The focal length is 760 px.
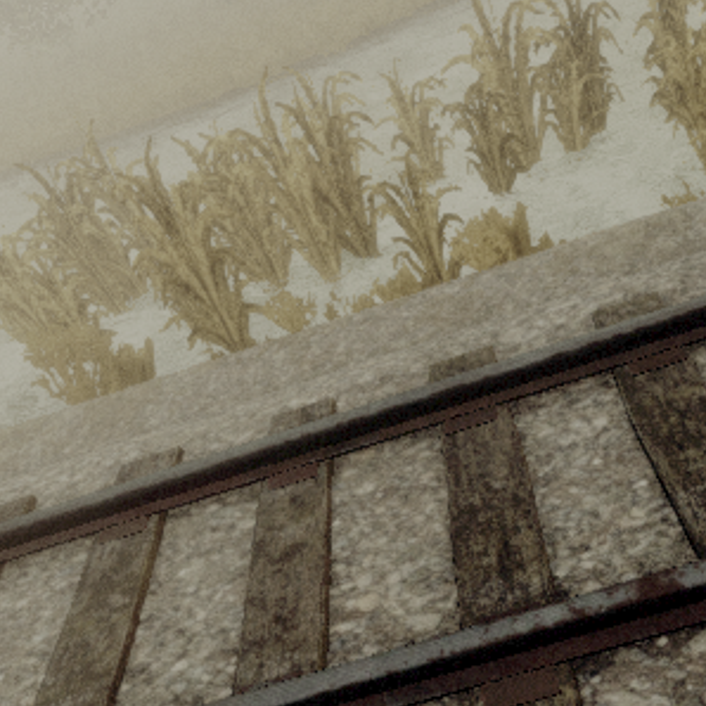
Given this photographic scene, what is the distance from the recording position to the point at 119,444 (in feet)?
17.7

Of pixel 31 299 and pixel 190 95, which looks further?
pixel 190 95

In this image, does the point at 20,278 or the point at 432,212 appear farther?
the point at 20,278

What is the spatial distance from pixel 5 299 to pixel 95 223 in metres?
1.25

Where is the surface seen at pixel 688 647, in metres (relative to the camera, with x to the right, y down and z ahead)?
(1.19, 1.05, 2.48)

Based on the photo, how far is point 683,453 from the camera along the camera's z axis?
10.2 feet

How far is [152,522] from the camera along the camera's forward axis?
14.0 feet

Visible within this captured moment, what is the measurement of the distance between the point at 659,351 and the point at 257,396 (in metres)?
2.75

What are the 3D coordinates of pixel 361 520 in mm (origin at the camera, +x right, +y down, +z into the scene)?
(60, 820, 3696)

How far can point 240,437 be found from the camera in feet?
15.4

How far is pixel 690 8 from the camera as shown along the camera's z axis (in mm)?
10851

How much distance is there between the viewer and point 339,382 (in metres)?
4.77

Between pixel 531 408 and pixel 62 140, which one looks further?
pixel 62 140

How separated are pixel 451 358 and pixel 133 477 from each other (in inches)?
78.8

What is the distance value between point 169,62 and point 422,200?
14.5 meters

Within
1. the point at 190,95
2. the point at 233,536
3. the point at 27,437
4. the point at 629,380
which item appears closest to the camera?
the point at 629,380

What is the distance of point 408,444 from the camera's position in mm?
4013

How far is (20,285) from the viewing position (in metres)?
8.08

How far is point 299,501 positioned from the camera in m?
3.92

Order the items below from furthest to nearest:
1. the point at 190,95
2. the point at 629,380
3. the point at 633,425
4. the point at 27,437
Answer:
1. the point at 190,95
2. the point at 27,437
3. the point at 629,380
4. the point at 633,425

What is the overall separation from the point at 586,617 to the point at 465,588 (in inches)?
25.0

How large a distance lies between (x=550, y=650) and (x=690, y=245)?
3130 millimetres

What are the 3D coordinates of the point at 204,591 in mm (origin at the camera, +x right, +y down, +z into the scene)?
(-685, 1154, 3751)
